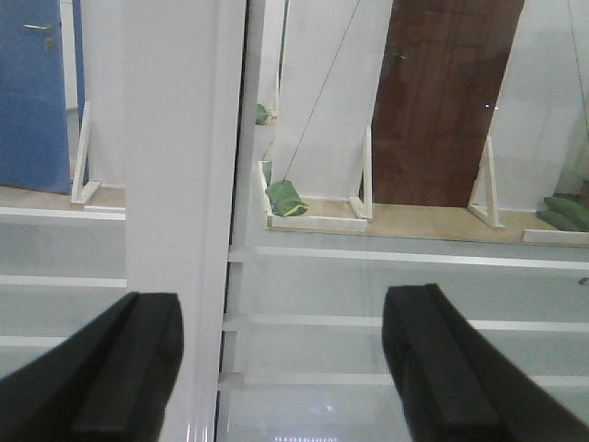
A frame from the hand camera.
**Question:** Is the surface at (318, 369) less than 19 centimetres out from the lens? (yes/no)
**Answer:** No

**Question:** Which is more close to camera, the surface at (219, 86) or the surface at (423, 376)?
**Answer:** The surface at (423, 376)

**Question:** Say how far the surface at (423, 376) is from the surface at (318, 369). Roughly is fine. Write numbers in words.
**Answer:** Thirty-six centimetres

**Question:** I need to know if the surface at (244, 327) is closer than 20 centimetres to the camera. (yes/no)
**Answer:** No

